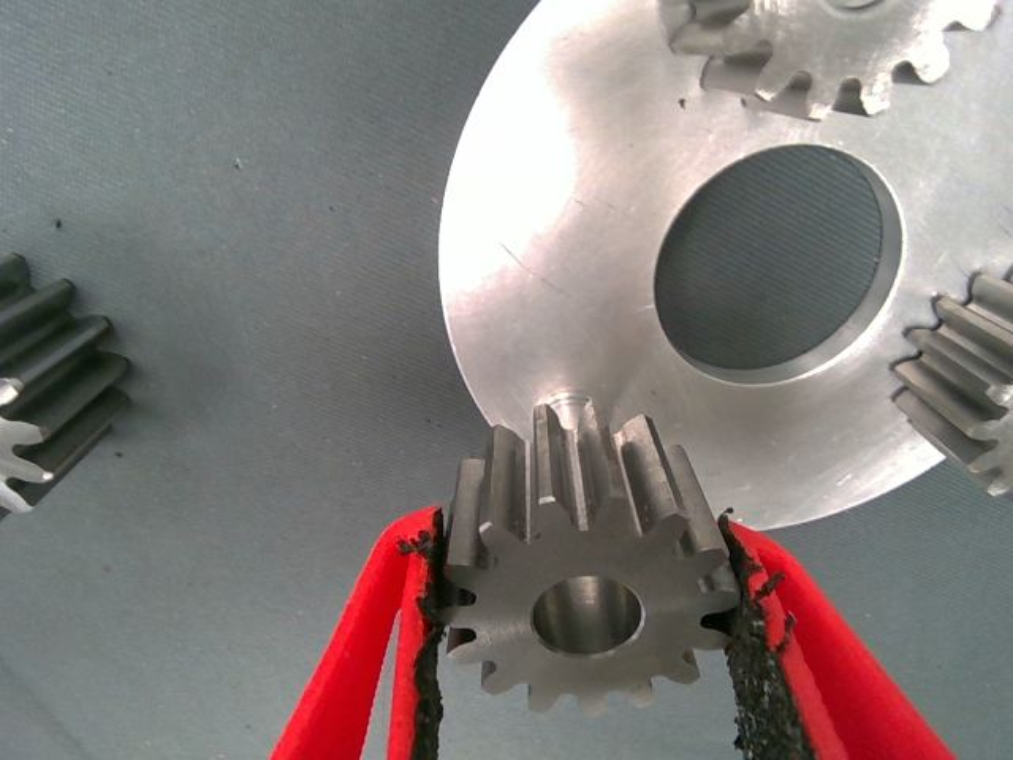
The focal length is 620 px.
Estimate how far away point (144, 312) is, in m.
0.14
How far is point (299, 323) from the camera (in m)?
0.14
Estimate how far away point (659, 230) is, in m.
0.12
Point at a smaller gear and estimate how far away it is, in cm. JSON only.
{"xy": [589, 566], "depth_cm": 8.0}
